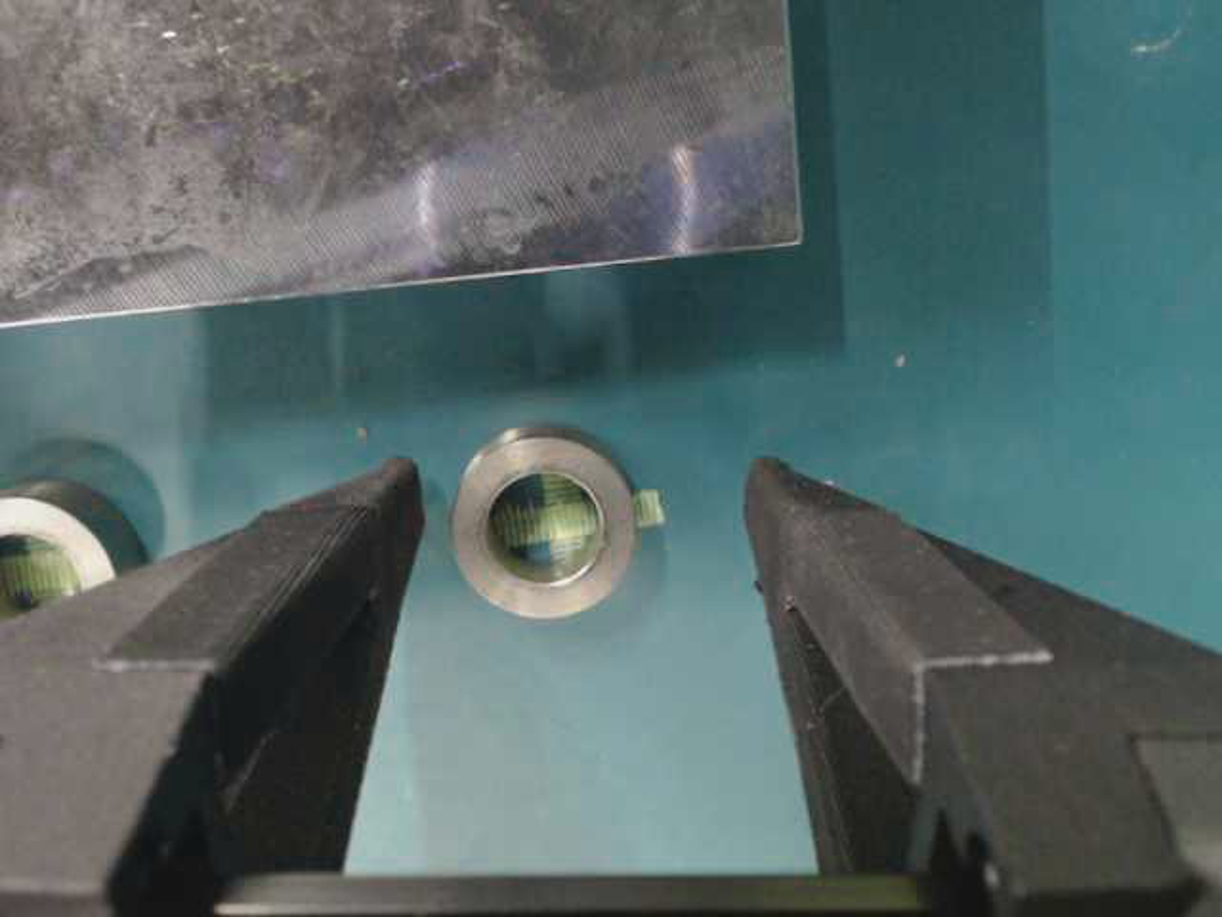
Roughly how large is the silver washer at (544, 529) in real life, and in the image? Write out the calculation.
Physical size ≈ 2.6 cm
Edges: (544, 428), (544, 618)
Size in pixels = 618 − 428 = 190 px
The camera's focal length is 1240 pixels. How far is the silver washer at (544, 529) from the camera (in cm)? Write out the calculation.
Distance = focal length × physical size ÷ size in pixels = 1240 × 2.6 ÷ 190 = 17.0 cm
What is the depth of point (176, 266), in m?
0.139
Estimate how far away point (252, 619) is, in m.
0.101
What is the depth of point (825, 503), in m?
0.134
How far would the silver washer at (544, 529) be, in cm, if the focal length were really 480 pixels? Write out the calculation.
Distance = focal length × physical size ÷ size in pixels = 480 × 2.6 ÷ 190 = 6.6 cm
